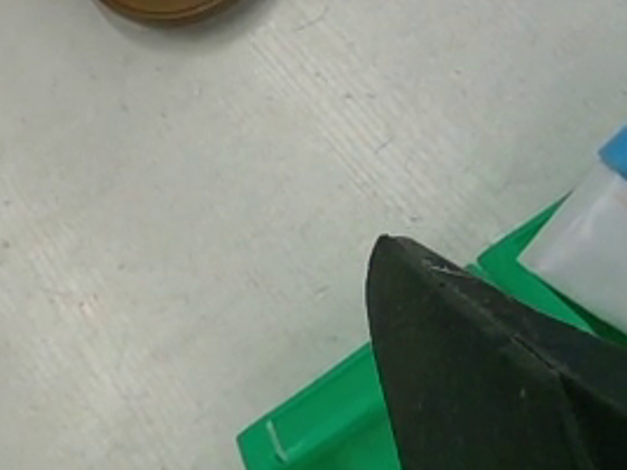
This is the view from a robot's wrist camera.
Measured from the camera, the spot at pixel <562, 461> is 9.0cm away.
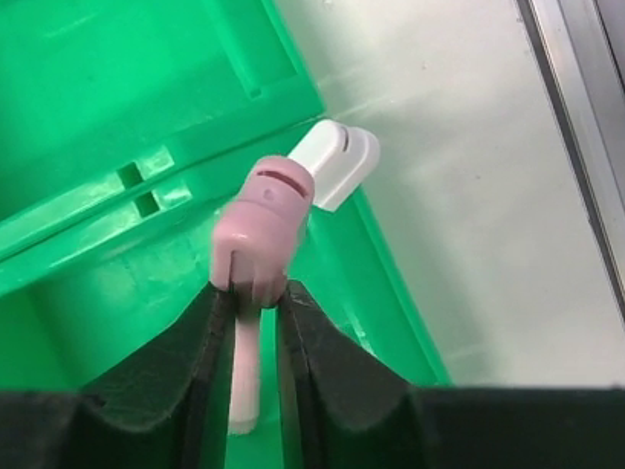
Measured from the camera, the spot at pixel <618, 182> is 27.0cm away.
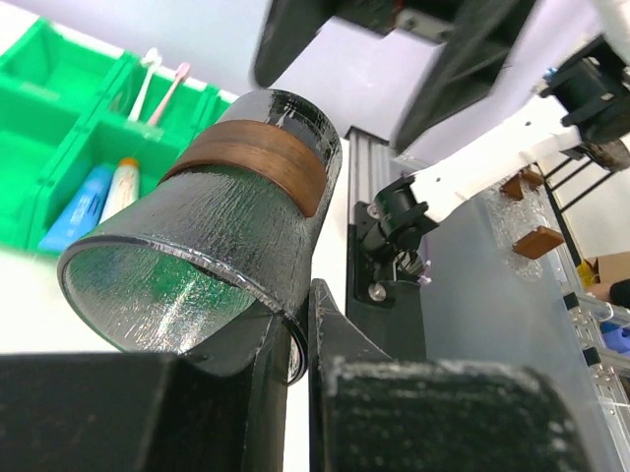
Measured from the camera, the spot at pixel <238, 340> is 8.4cm away.
